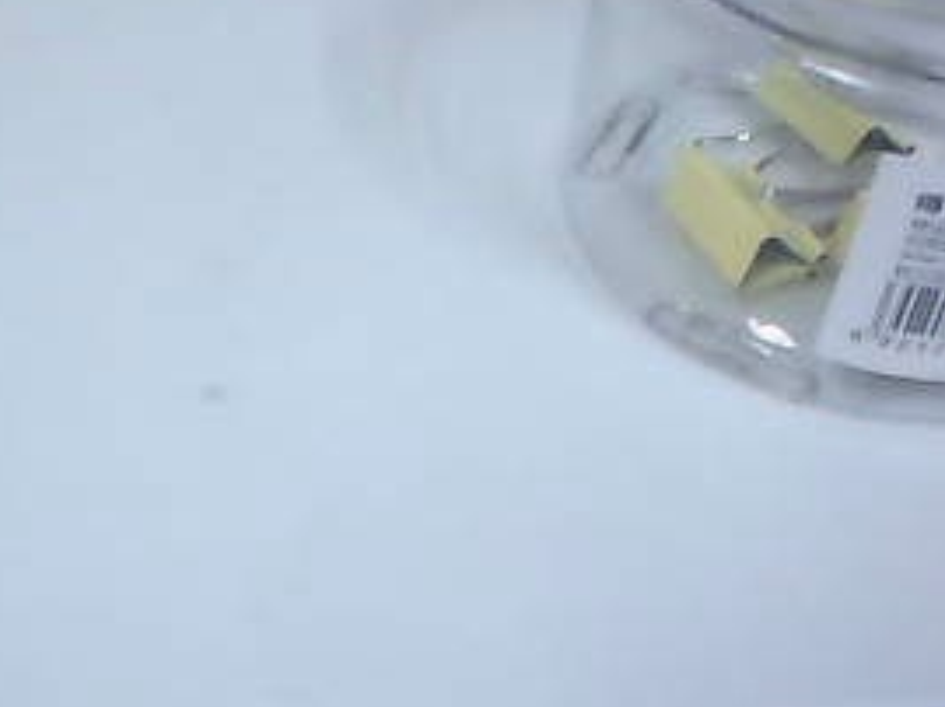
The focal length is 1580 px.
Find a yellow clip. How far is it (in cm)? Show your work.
Location: (757, 250)
Edges: (677, 168), (795, 279)
Size in pixels = √((795 - 677)² + (279 - 168)²) = 162 px
True size ≈ 2.4 cm
Depth = focal length · true size / size in pixels = 1580 · 2.4 / 162 = 23.4 cm
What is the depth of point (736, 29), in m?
0.224
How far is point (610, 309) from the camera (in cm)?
25.5
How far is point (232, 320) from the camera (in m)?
0.246
